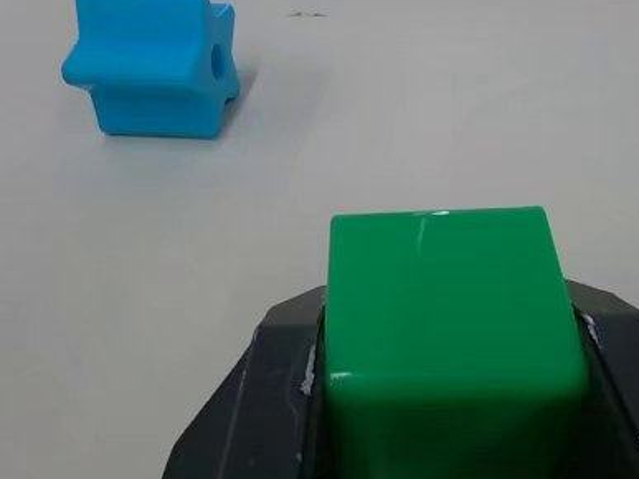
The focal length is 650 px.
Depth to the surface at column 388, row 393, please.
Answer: 6.9 centimeters
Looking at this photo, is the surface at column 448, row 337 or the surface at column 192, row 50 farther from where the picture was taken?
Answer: The surface at column 192, row 50
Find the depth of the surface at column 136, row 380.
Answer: 10.4 centimeters
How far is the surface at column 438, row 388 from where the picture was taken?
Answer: 6.8 centimeters
